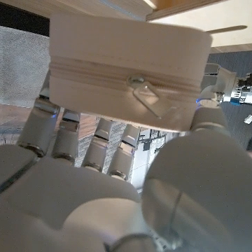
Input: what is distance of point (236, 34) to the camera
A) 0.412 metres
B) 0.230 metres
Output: B
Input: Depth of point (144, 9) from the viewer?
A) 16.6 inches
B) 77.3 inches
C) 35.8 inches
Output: A
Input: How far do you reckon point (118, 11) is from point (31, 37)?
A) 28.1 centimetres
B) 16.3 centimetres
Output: A
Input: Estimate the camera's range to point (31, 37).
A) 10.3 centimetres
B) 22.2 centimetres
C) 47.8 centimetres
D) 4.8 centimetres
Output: C
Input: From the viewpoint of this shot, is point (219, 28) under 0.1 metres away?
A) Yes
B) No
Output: B
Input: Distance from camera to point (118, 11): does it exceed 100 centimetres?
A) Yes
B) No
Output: B
